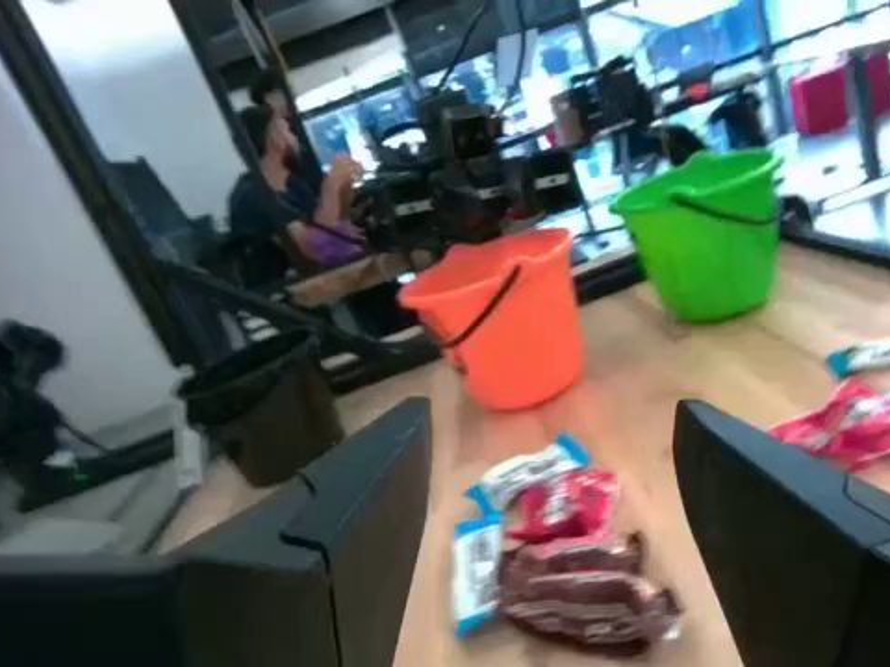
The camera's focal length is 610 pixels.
Input: With y measured upward from the image's bottom edge, is the y of the red candy at 570,503 greater than the y of the dark brown candy bar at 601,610?
Output: Yes.
Input: Once the photo is flipped left to right, which side of the frame holds the dark brown candy bar, left or right?
Output: Left.
